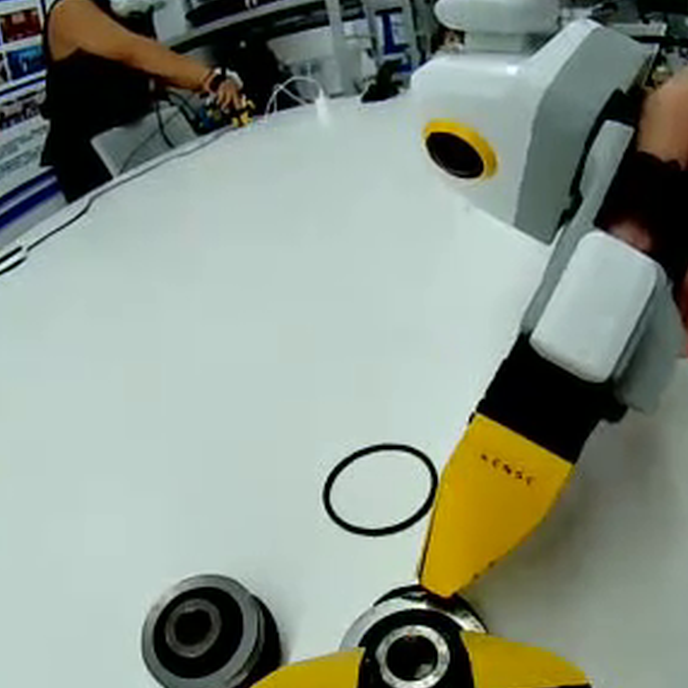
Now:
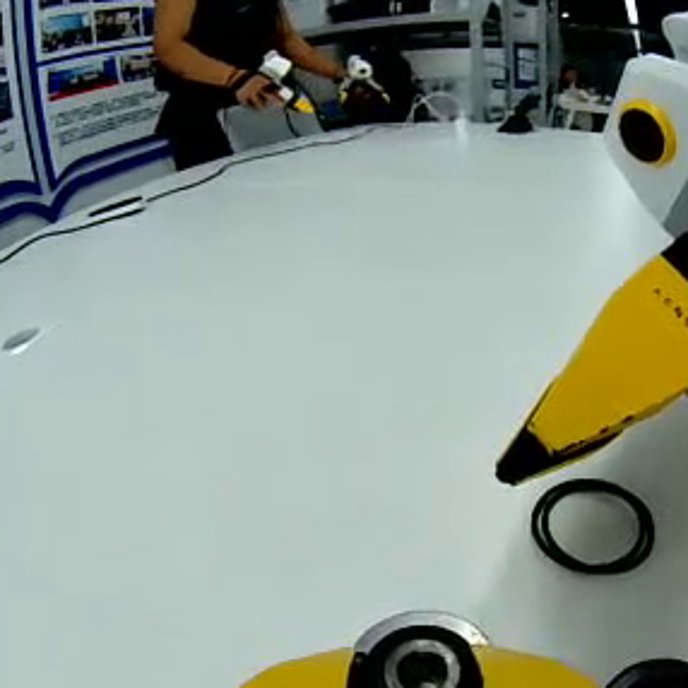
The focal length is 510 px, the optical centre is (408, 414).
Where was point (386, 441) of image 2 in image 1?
[213, 430]
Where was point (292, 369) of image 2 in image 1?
[142, 383]
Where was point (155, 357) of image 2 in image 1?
[37, 399]
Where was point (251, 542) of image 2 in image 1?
[109, 540]
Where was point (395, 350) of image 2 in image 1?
[227, 344]
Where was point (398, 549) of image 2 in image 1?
[218, 523]
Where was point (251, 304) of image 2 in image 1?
[113, 331]
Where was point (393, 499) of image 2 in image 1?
[216, 480]
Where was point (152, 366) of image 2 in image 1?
[35, 408]
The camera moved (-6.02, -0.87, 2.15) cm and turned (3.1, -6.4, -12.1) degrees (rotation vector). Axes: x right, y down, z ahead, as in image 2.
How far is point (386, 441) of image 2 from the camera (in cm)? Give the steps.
Same point in image 1: (213, 430)
Lens distortion: too large to triangulate
Estimated depth ~ 22.6 cm
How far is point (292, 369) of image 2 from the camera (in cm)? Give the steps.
Same point in image 1: (142, 383)
Lens distortion: too large to triangulate
Estimated depth ~ 27.9 cm
